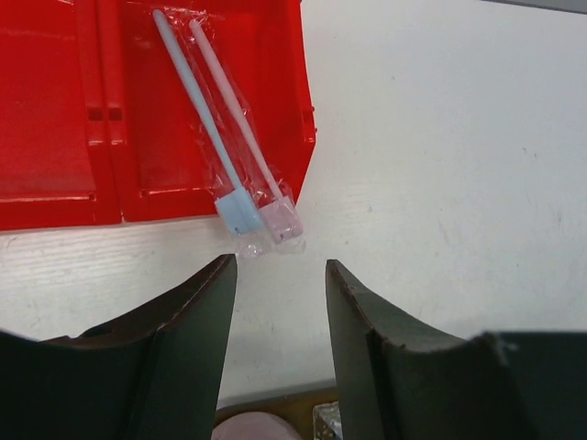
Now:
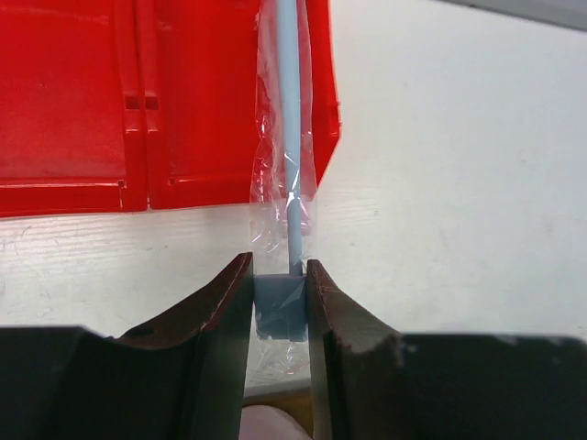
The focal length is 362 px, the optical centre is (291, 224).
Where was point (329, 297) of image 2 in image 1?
on the gripper
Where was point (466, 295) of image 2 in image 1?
[472, 290]
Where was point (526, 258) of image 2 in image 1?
[538, 249]
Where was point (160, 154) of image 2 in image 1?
[128, 163]
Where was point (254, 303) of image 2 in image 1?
moved
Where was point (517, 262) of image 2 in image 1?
[528, 254]
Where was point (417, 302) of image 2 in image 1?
[419, 299]
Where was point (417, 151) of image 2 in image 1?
[413, 143]
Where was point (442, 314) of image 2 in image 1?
[446, 311]
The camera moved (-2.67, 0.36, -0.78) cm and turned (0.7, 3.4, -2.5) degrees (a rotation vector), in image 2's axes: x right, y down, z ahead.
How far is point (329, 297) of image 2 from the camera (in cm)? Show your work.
Same point in image 1: it moves with the camera, so can't triangulate
Estimated depth ≈ 9.8 cm
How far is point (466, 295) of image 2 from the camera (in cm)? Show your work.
Same point in image 1: (472, 290)
Lens distortion: small
Without the rotation = (472, 290) rotated by (-0.7, -3.4, 2.5) degrees = (443, 300)
Parallax in x = 443 - 466 = -23 px
Pixels from centre = 443 - 291 = 152 px
Depth = (focal length * move right - pixels from centre * move ahead) / parallax = (362 * (-2.67) - 152 * (-0.78)) / (-23) = (-966.54 - (-118.56)) / (-23) = -847.98 / (-23) = 36.9 cm
